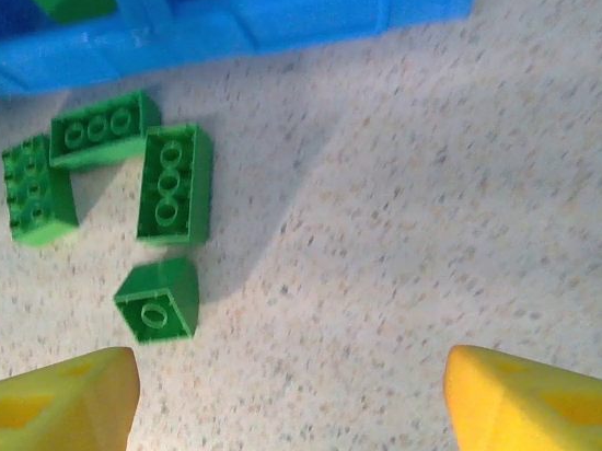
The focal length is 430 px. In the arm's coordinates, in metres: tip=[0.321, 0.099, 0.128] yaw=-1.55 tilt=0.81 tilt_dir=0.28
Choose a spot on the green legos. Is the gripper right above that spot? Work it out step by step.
Green legos: at (173, 184)
Where the gripper would land: (354, 358)
Offset right in the picture ≈ -0.091 m
Offset up in the picture ≈ 0.091 m
Picture right, in the arm's axes = (cos(yaw), sin(yaw)) = (cos(-1.55), sin(-1.55)) = (0.021, -1.000)
Picture up, in the arm's axes = (-sin(yaw), cos(yaw)) = (1.000, 0.021)
Move = offset right * picture right + offset up * picture up = -0.091 * (0.021, -1.000) + 0.091 * (1.000, 0.021) = (0.089, 0.093) m
New position = tip + move = (0.321, 0.099) + (0.089, 0.093) = (0.410, 0.192) m
Distance to move = sqrt(0.089^2 + 0.093^2) = 0.129 m
Lined up (within 0.02 m)? 0.129 >= 0.02, so no
